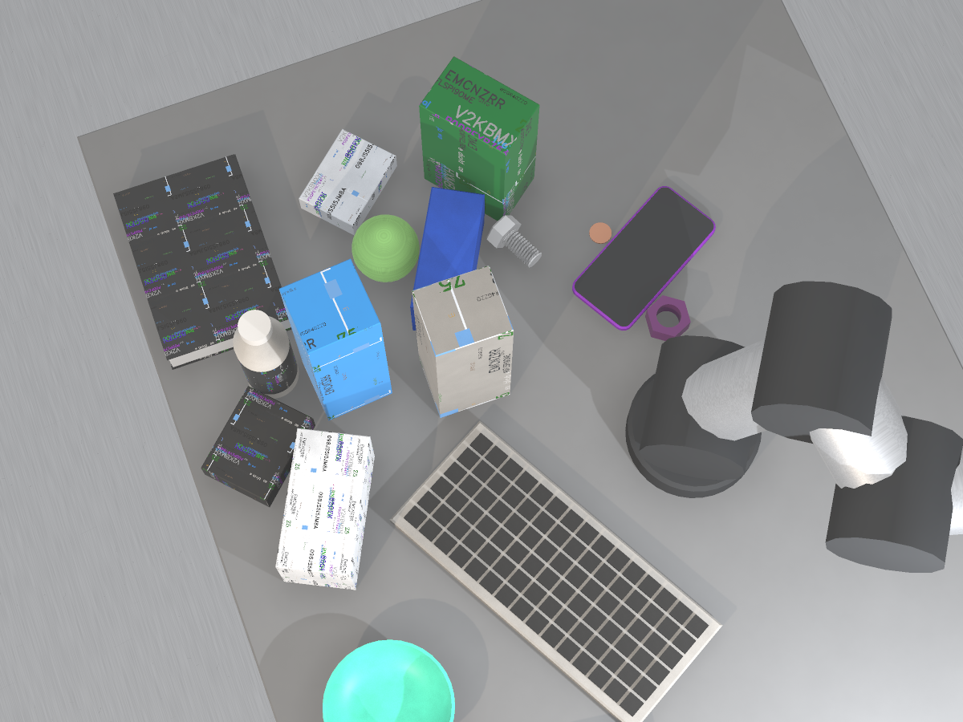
> Which lies at a shorter distance from the camera: the spot at (119, 281) or the spot at (612, 556)?
The spot at (612, 556).
> How far are the book at (200, 257) and the box at (479, 137) from each other? Measure in meters. A rough figure will do.
0.3 m.
> Tell me the distance between the camera and the spot at (255, 234). Measure in meters. A rough figure will do.
1.7 m.
> How far is it from the phone at (644, 257) over to the spot at (119, 281)? Measure in meters. A rough figure will do.
1.0 m.
> Checking: how far is the phone at (644, 257) from my camera right now? Measure in meters. A rough figure will do.
1.7 m.
> How far does the bolt at (513, 240) lie from the point of view of this shot? Measure in meters. A rough figure will do.
1.7 m.
> In this picture, how far from the camera is the box at (479, 137)? Measure in meters. A rough figure will do.
1.6 m.
> Say whether the spot at (440, 272) sits closer to the lens than the spot at (897, 459) does.
No.
